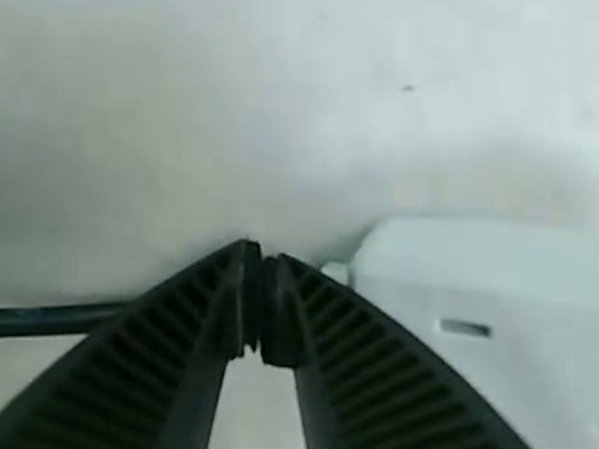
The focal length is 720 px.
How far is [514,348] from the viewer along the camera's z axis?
11.8cm

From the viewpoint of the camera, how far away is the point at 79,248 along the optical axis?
12.8cm

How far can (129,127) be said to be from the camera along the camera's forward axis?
118mm

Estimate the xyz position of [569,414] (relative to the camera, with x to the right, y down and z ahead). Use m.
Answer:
(0.044, 0.031, 0.121)

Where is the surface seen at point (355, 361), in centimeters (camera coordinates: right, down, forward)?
(0.8, 1.9, 10.3)

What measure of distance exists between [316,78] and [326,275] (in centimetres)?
3.2

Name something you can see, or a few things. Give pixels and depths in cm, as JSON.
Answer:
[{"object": "white outlet block", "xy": [532, 337], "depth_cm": 11.6}]

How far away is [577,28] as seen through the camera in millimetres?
108

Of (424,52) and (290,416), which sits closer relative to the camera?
(424,52)

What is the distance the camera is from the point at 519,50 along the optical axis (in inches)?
4.32

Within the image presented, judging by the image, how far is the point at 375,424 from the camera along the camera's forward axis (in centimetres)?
9.4

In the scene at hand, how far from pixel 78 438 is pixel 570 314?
73mm

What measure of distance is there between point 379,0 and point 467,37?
1.5 cm

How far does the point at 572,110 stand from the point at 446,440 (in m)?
0.056

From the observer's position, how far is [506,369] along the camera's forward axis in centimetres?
12.0

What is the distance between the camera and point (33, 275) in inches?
5.16
